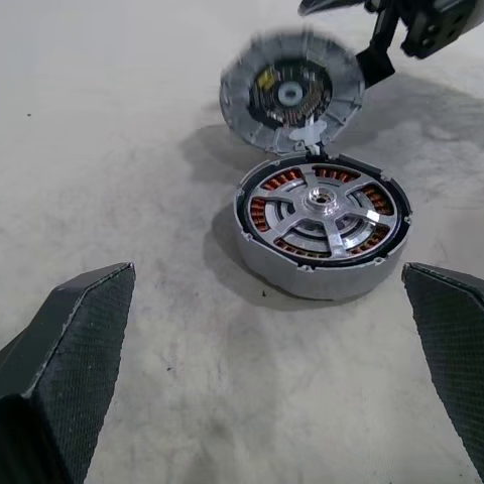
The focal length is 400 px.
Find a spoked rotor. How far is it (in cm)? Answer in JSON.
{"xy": [324, 208], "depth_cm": 20.2}
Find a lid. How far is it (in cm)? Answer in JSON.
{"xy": [291, 91], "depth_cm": 24.3}
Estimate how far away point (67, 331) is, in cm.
6.7
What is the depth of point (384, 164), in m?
0.27
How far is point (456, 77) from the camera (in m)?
0.35
